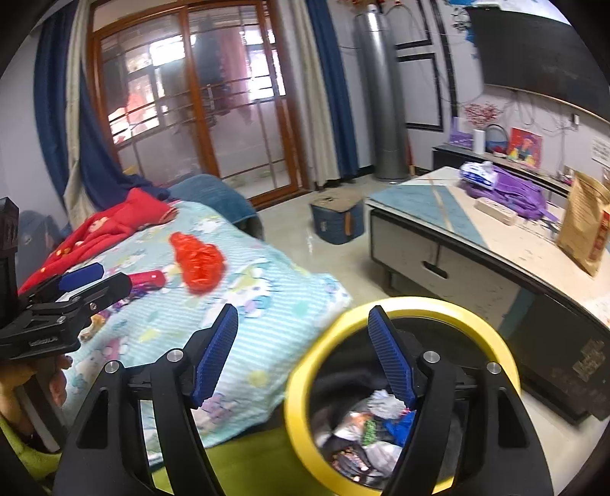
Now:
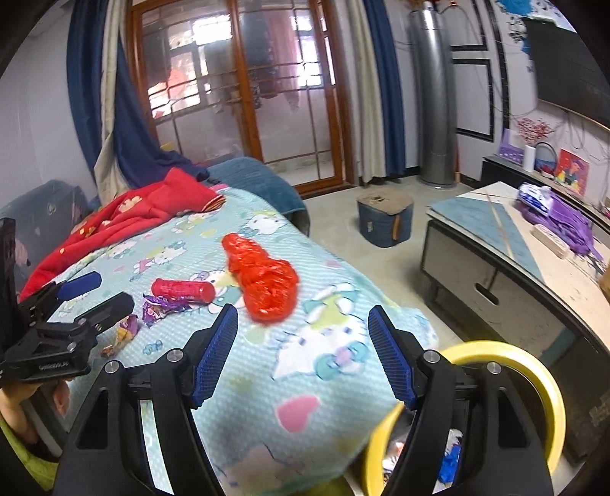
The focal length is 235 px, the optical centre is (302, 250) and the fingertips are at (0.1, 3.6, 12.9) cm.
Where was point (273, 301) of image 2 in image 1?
[201, 273]
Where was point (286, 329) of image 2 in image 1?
[213, 295]
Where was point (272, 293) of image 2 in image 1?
[201, 268]
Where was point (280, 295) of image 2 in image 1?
[207, 269]
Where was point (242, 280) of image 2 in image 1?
[183, 265]
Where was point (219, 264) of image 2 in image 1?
[171, 260]
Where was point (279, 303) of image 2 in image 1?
[207, 275]
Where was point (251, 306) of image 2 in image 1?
[188, 281]
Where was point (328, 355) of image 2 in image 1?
[240, 306]
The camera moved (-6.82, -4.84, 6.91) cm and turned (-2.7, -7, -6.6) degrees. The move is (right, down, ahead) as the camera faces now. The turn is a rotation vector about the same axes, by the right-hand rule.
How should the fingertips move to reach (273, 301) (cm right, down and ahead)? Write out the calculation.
Match in image 1: (201, 273)
Lens distortion: small
Corrected for the turn = (201, 273) rotated by (2.7, 7, 6.6) degrees = (232, 252)
Shift in y = 252 − 301 = -49 px
Pixels from centre = 252 − 250 = 2 px
Depth = (focal length × move down − pixels from centre × move ahead) ÷ shift = (235 × (-4.84) − 2 × 6.91) ÷ (-49) = (-1137.4 − 13.82) ÷ (-49) = -1151.22 ÷ (-49) = 23.5 cm
Right of the camera = (x − centre x) × depth ÷ focal length = (273 − 302) × 23.5 ÷ 235 = -2.9 cm
Down from the camera = (y − centre y) × depth ÷ focal length = (301 − 250) × 23.5 ÷ 235 = 5.1 cm
Offset = (right, down, depth) − fingertips = (-2.9, 5.1, 23.5) − (0.1, 3.6, 12.9) = (-3.0, 1.5, 10.6) cm
Between the fingers? no
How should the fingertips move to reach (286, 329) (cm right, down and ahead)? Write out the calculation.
Match in image 1: (213, 295)
Lens distortion: small
Corrected for the turn = (213, 295) rotated by (2.7, 7, 6.6) degrees = (241, 274)
Shift in y = 274 − 329 = -55 px
Pixels from centre = 274 − 250 = 24 px
Depth = (focal length × move down − pixels from centre × move ahead) ÷ shift = (235 × (-4.84) − 24 × 6.91) ÷ (-55) = (-1137.4 − 165.84) ÷ (-55) = -1303.24 ÷ (-55) = 23.7 cm
Right of the camera ≈ -1.8 cm
Down from the camera ≈ 8.4 cm
Offset = (right, down, depth) − fingertips = (-1.8, 8.4, 23.7) − (0.1, 3.6, 12.9) = (-1.9, 4.8, 10.8) cm
Between the fingers? no
